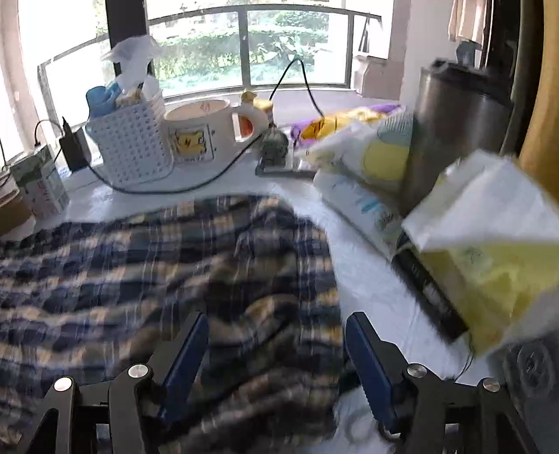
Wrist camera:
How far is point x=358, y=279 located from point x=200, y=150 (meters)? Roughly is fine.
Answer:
The vector from point x=358, y=279 to point x=200, y=150 has a length of 0.26m.
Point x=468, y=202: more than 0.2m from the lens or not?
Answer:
no
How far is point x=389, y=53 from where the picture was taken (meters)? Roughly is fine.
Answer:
From where the picture was taken, point x=389, y=53 is about 1.54m away.
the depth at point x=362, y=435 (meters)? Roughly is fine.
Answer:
The photo places point x=362, y=435 at a depth of 0.12m.
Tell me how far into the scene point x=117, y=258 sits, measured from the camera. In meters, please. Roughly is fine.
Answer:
Point x=117, y=258 has a depth from the camera of 0.20m.
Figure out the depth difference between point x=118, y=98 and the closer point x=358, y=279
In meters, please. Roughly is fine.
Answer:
Subtracting the depth of point x=358, y=279 from that of point x=118, y=98 gives 0.06m.
